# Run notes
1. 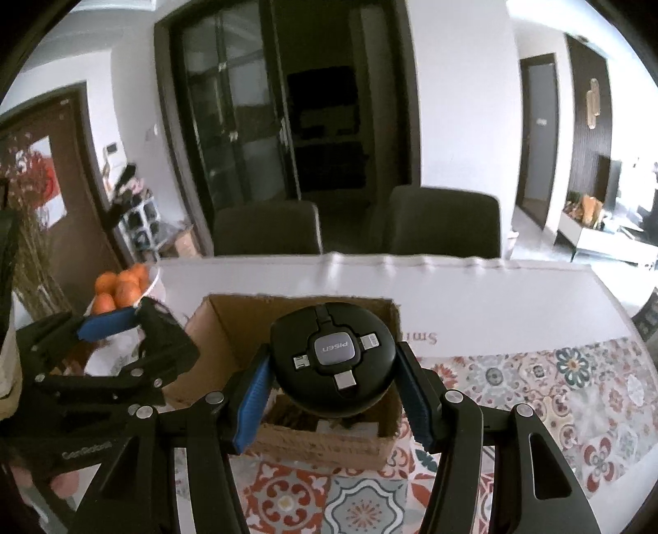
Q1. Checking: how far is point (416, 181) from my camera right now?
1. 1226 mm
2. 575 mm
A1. 1.

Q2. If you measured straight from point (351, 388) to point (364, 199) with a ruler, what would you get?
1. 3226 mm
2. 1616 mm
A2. 2.

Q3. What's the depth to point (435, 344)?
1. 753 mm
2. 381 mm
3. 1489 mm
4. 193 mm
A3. 2.

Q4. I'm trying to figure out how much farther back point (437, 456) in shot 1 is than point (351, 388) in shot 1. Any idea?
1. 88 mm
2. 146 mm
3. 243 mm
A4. 2.

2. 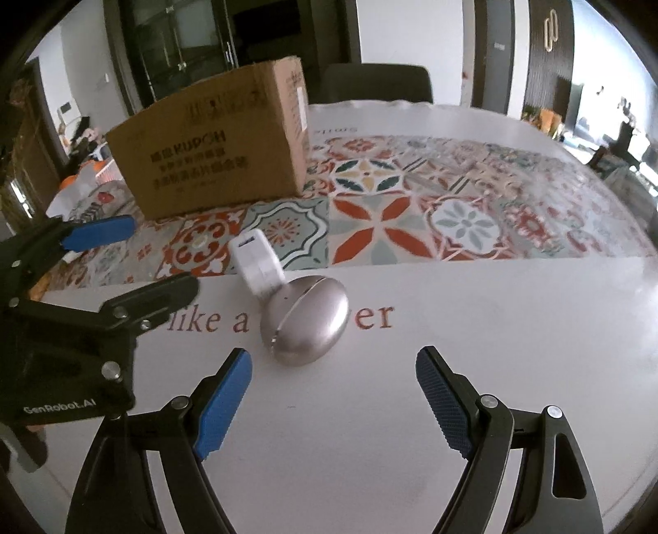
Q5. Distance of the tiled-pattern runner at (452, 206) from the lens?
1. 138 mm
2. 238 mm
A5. 2.

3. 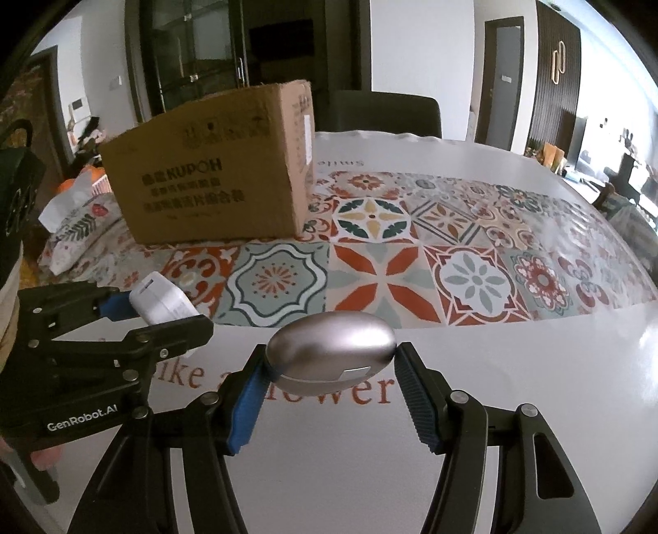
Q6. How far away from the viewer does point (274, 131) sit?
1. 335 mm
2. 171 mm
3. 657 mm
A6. 2.

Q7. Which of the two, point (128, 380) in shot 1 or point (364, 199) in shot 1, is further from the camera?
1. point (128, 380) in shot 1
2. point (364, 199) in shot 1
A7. 2.

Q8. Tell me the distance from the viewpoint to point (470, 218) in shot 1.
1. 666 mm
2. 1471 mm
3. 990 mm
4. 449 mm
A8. 1.

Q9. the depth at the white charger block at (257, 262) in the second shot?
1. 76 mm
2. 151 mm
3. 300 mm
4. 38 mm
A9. 2.

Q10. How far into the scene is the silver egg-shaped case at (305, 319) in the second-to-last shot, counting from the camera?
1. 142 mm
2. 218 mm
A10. 1.

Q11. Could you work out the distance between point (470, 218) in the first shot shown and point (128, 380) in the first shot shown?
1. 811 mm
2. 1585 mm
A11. 1.

